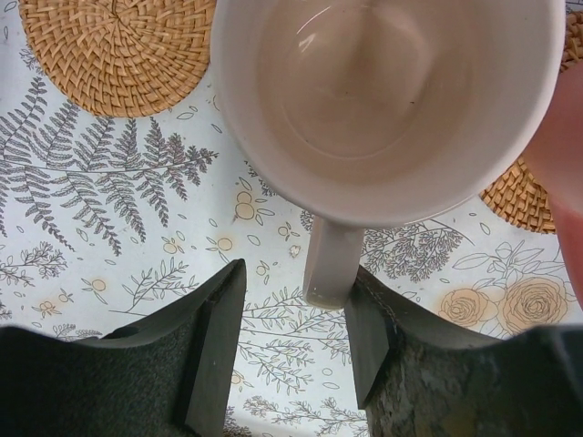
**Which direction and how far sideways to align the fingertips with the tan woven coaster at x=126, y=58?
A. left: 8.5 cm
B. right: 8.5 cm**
A.

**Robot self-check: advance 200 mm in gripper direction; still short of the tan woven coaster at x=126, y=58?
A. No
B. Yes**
A.

